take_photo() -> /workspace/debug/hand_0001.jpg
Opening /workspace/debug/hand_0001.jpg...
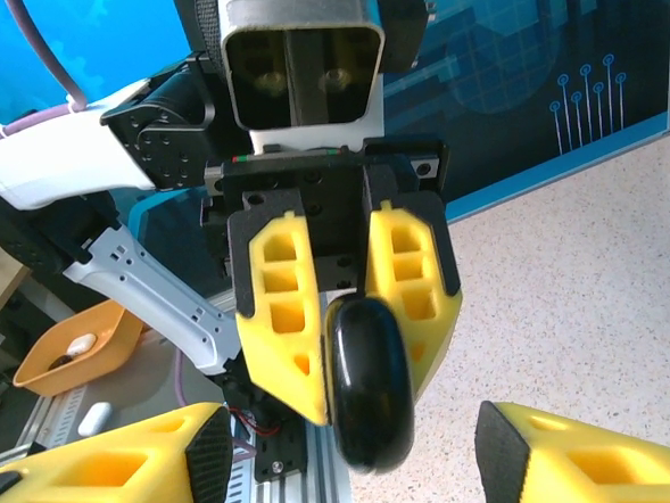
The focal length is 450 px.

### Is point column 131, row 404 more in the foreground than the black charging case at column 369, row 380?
nope

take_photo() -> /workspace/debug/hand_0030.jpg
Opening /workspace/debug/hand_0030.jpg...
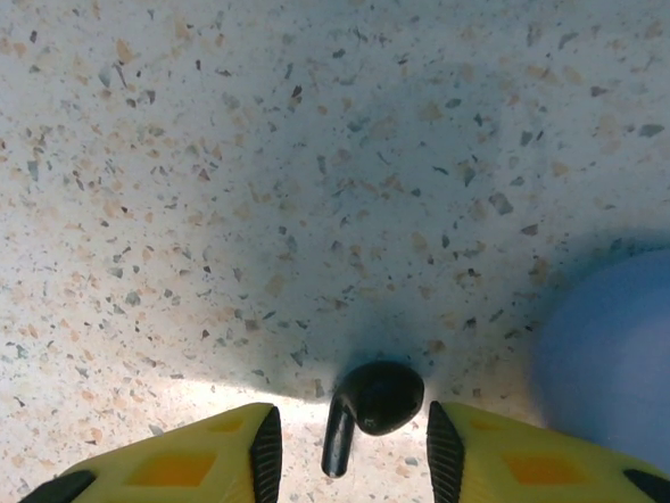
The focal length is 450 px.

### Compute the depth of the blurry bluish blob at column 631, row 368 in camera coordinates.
about 7.4 centimetres

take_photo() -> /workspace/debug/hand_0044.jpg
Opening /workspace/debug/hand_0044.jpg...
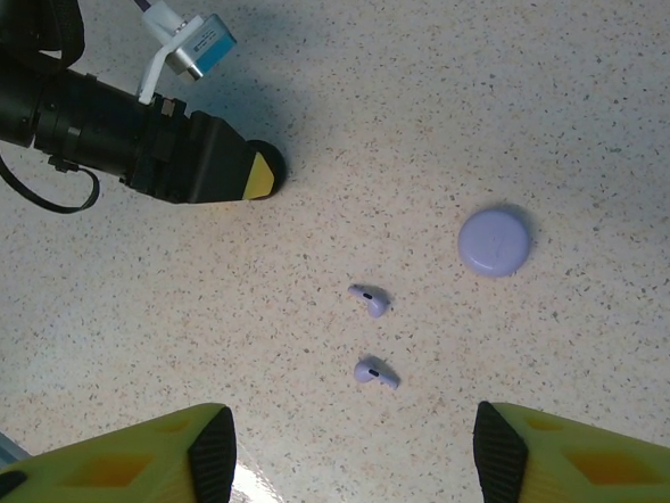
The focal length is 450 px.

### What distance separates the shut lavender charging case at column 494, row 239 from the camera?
about 30.5 centimetres

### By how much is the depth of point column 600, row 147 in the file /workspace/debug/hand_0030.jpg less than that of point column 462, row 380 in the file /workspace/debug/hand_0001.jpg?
46.4 centimetres

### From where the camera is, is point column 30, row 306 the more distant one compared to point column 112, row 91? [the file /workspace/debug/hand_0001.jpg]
yep

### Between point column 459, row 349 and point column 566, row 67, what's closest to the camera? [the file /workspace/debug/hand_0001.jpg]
point column 459, row 349

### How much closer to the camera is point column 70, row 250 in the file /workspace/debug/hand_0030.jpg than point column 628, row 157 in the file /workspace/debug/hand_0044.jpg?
20.8 centimetres

